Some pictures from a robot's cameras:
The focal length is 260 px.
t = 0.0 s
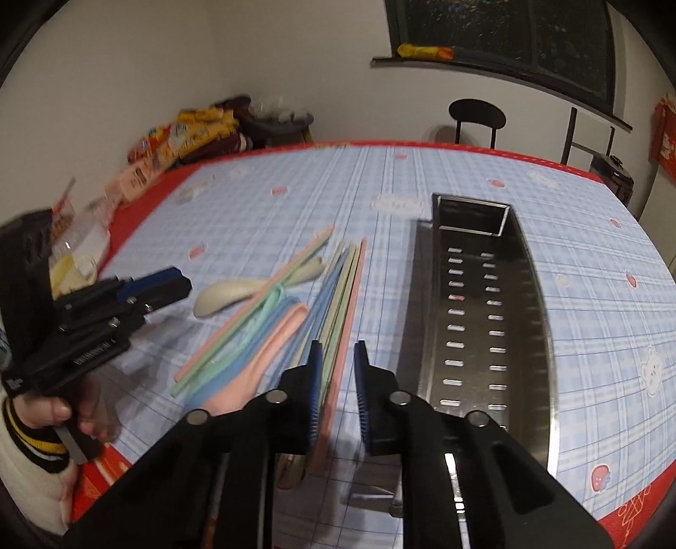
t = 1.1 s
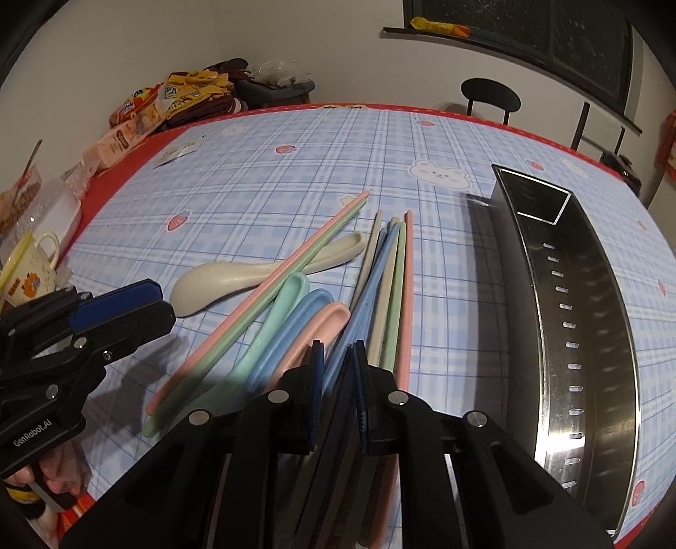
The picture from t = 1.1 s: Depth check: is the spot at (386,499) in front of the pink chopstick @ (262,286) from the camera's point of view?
yes
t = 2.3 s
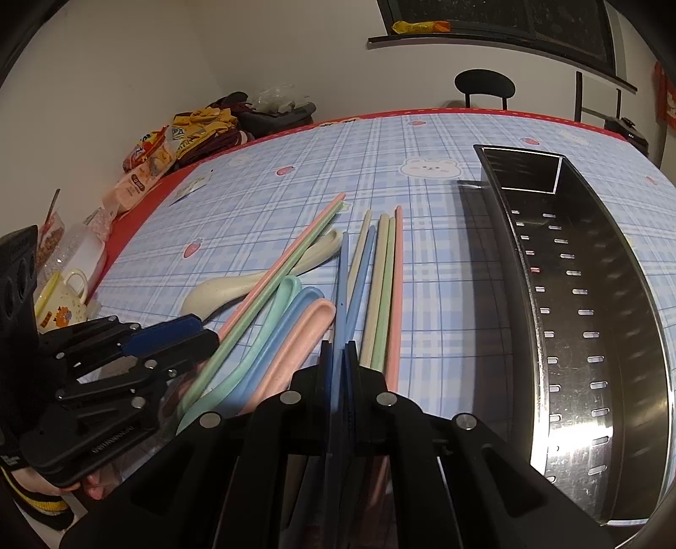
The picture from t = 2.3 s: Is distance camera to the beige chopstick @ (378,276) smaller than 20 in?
yes
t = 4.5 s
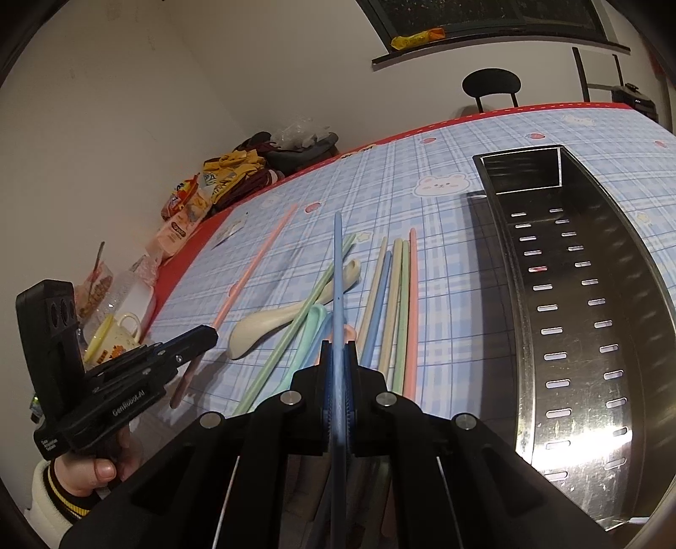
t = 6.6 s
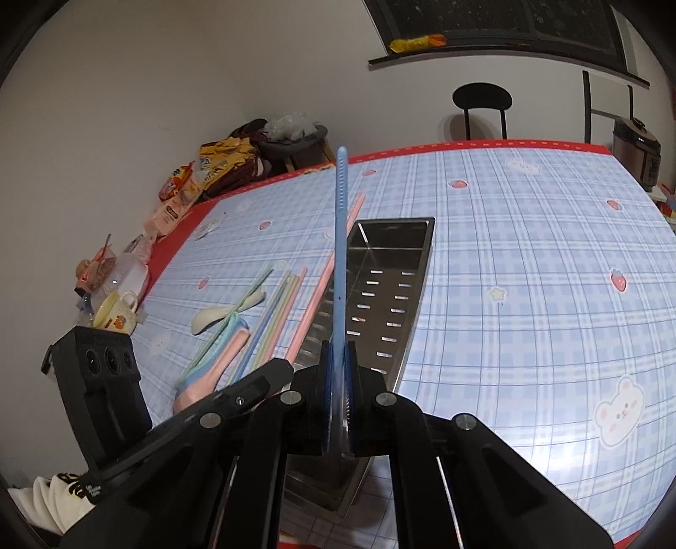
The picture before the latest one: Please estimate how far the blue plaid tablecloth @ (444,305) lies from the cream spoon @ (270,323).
~5.5 in
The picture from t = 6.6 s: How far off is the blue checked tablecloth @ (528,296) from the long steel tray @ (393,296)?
~5.6 in
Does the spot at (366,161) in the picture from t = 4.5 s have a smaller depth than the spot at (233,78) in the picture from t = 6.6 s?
yes
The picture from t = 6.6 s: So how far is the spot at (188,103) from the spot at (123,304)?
~40.0 in
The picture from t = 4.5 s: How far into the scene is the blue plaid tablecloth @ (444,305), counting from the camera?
~6.3 in
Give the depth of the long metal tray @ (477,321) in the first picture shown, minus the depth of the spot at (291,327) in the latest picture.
-3.7 in
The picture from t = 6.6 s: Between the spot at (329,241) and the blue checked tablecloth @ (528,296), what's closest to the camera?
the blue checked tablecloth @ (528,296)
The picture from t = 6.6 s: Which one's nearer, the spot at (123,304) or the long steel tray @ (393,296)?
the long steel tray @ (393,296)
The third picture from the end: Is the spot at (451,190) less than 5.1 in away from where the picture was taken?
no
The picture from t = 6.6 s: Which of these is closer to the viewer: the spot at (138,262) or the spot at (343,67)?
the spot at (138,262)
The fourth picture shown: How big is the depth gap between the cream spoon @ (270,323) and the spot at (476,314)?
~2.8 in
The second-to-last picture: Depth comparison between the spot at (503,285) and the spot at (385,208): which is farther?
the spot at (385,208)
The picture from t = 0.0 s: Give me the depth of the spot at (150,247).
~14.1 in
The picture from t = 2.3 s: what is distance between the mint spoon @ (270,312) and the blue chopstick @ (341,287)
~1.9 in
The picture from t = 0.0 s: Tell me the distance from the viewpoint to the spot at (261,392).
~7.2 in
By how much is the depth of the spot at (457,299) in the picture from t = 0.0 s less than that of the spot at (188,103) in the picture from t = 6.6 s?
25.5 in
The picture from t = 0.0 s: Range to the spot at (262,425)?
~2.5 in
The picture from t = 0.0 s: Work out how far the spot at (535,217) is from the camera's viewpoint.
~11.0 in
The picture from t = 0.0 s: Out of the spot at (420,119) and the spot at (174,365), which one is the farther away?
the spot at (420,119)
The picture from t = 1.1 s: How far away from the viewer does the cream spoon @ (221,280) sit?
~6.2 in
